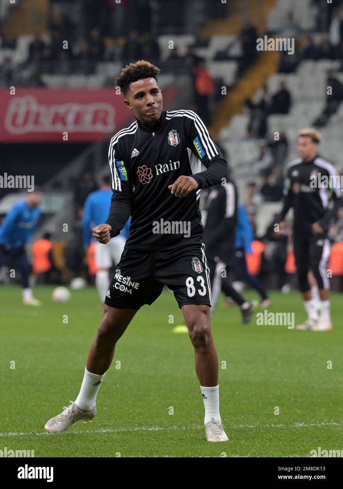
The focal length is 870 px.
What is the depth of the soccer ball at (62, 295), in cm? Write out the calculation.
Edges: (51, 295), (71, 295)
Physical size ≈ 37.7 cm
Size in pixels = 71 - 51 = 20 px
Distance = focal length * physical size / size in pixels = 870 * 37.7 / 20 = 1640.0 cm
